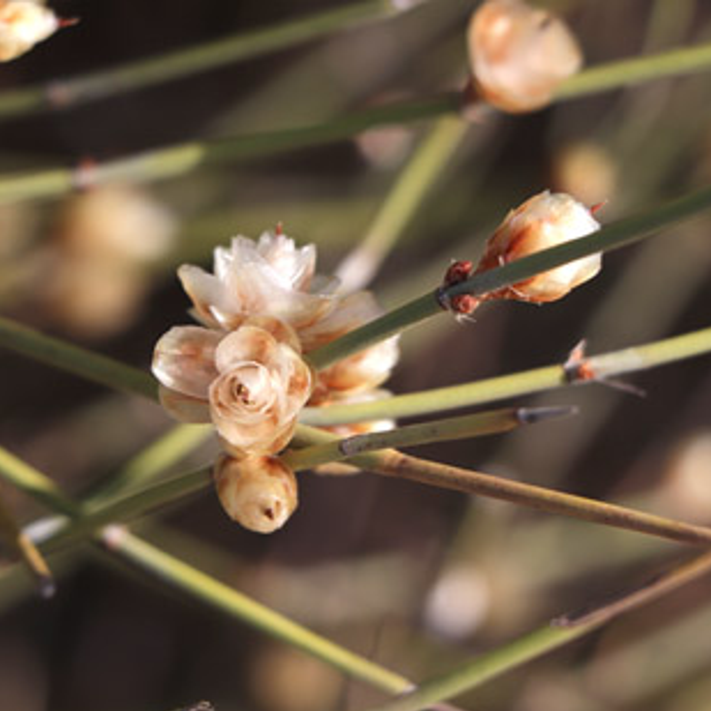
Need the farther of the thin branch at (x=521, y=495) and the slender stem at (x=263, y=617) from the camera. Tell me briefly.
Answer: The slender stem lies farther out.
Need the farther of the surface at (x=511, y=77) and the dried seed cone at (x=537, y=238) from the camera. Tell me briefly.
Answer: The surface at (x=511, y=77) lies farther out.
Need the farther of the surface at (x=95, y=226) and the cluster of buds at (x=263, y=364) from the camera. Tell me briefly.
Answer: The surface at (x=95, y=226) lies farther out.
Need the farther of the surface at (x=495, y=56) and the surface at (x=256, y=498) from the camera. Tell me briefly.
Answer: The surface at (x=495, y=56) lies farther out.
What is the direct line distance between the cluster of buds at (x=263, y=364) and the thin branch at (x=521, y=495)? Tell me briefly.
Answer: Roughly 1.7 cm in a straight line.
